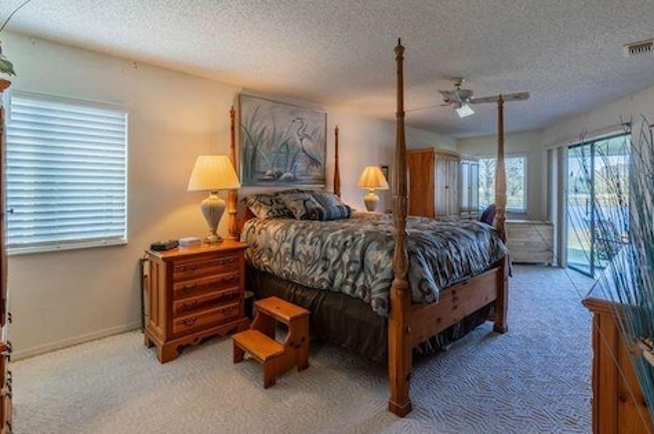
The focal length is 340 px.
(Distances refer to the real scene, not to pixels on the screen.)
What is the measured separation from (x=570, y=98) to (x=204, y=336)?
4573mm

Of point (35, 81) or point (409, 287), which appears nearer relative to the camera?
point (409, 287)

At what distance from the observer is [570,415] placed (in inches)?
76.2

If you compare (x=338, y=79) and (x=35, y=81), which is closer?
(x=35, y=81)

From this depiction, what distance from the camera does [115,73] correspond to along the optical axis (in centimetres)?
286

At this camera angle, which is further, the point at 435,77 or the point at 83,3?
the point at 435,77

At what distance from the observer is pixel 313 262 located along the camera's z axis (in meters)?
2.67

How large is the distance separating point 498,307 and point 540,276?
7.47 ft

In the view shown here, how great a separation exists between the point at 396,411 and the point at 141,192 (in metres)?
2.64

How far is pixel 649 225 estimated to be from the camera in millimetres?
781

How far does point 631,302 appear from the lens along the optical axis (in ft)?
2.75

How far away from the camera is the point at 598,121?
13.4 ft

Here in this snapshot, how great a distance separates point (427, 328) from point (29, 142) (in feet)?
10.2

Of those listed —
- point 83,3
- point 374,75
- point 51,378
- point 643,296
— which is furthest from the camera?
point 374,75

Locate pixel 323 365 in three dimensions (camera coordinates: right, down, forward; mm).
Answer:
(-9, 1051, 2559)

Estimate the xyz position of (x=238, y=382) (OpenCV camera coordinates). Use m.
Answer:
(-0.56, 1.06, 2.38)

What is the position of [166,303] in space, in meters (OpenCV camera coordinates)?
(-1.16, 0.62, 2.64)

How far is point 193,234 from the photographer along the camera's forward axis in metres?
3.46

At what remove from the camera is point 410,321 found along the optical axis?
7.02ft

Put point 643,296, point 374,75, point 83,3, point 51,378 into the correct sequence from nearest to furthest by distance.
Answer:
point 643,296 → point 83,3 → point 51,378 → point 374,75

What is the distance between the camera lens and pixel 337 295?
2.55m

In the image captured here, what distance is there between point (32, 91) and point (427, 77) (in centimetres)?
318

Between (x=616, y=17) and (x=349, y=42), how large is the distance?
1.71 metres
